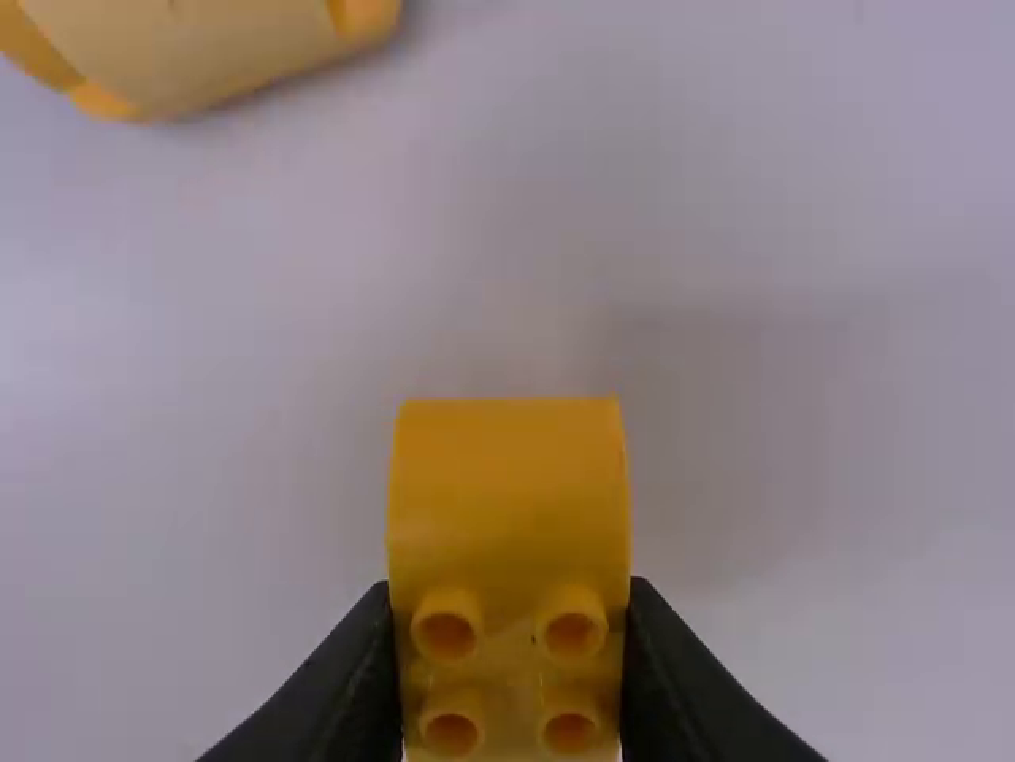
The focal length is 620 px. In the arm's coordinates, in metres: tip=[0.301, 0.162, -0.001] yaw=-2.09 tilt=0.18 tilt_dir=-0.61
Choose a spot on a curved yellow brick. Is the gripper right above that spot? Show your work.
Curved yellow brick: at (508, 491)
Where the gripper would land: (513, 616)
Gap right in the picture ≈ 0.000 m
Gap up in the picture ≈ 0.025 m
Picture right, in the arm's axes = (cos(yaw), sin(yaw)) = (cos(-2.09), sin(-2.09)) = (-0.496, -0.868)
Picture up, in the arm's axes = (-sin(yaw), cos(yaw)) = (0.868, -0.496)
Move = gap right · picture right + gap up · picture up = 0.000 · (-0.496, -0.868) + 0.025 · (0.868, -0.496) = (0.022, -0.012) m
Goal = tip + move = (0.301, 0.162) + (0.022, -0.012) = (0.323, 0.150) m
Length of the move = √(0.022² + (-0.012)²) = 0.025 m
Lined up (within 0.02 m)? 0.025 ≥ 0.02, so no
